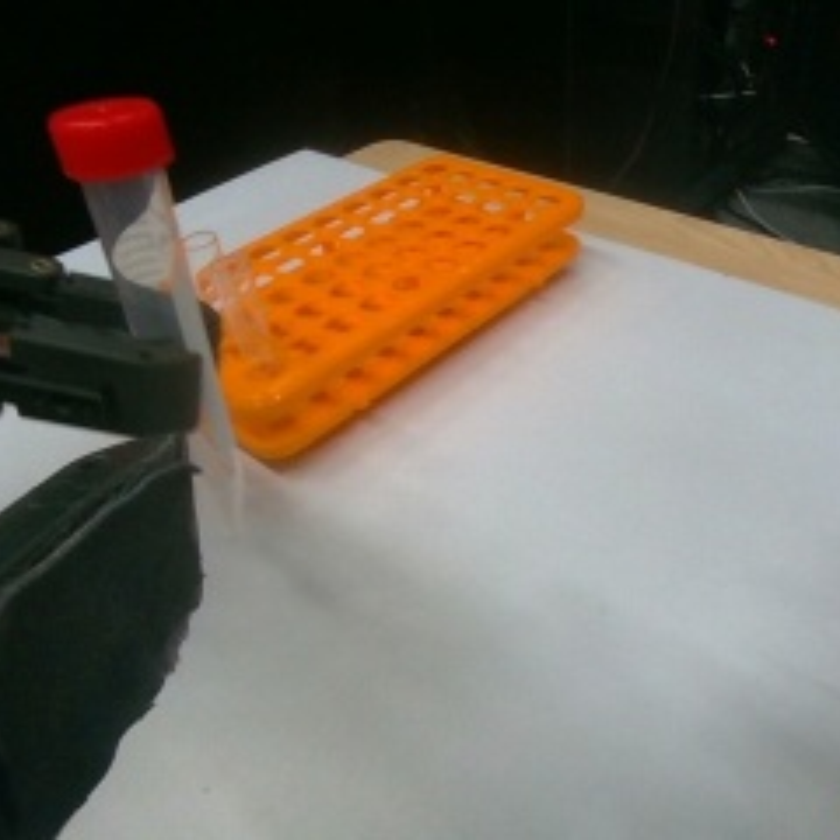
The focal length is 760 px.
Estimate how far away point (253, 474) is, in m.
0.349
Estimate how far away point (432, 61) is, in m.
1.633
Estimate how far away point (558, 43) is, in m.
1.570
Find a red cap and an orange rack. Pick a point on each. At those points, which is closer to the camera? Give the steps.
Red cap: at (110, 138), depth ≈ 14.8 cm
Orange rack: at (379, 278), depth ≈ 38.4 cm
Compare the depths: 14.8 < 38.4
Answer: red cap
